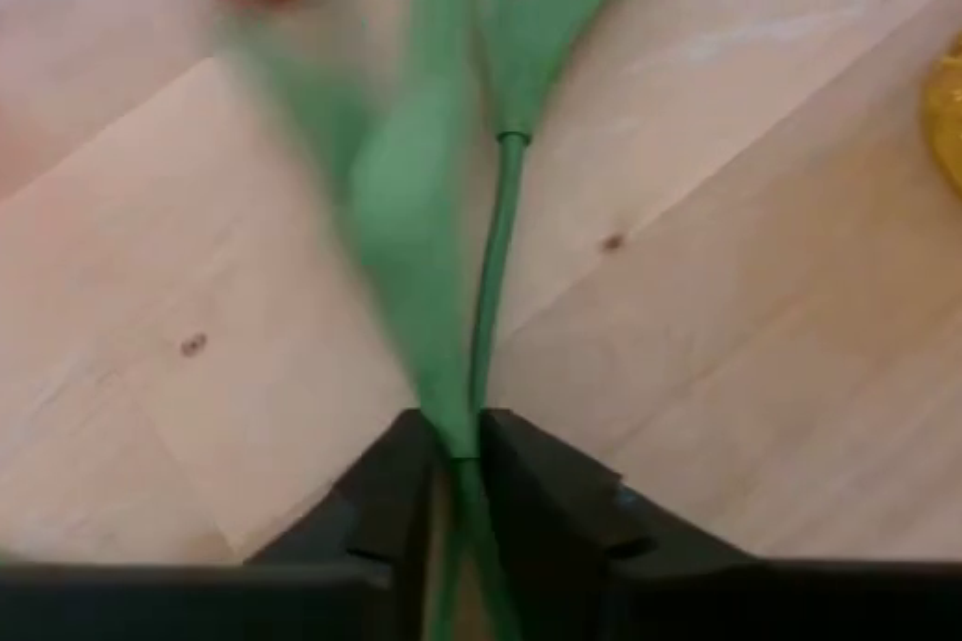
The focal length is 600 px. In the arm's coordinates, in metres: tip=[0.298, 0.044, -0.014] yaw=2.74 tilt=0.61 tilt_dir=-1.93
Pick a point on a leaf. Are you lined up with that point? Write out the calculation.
Leaf: pixel (419, 276)
Spot straight below the gripper: (451, 442)
Offset right in the picture: about -0.005 m
Offset up in the picture: about 0.033 m
Picture right, in the arm's axes = (cos(yaw), sin(yaw)) = (cos(2.74), sin(2.74)) = (-0.920, 0.391)
Picture up, in the arm's axes = (-sin(yaw), cos(yaw)) = (-0.391, -0.920)
Move = offset right * picture right + offset up * picture up = -0.005 * (-0.920, 0.391) + 0.033 * (-0.391, -0.920) = (-0.008, -0.032) m
Target = tip + move = (0.298, 0.044) + (-0.008, -0.032) = (0.290, 0.012) m
Length of the move = sqrt((-0.008)^2 + (-0.032)^2) = 0.033 m
Lined up (within 0.02 m)? 0.033 >= 0.02, so no
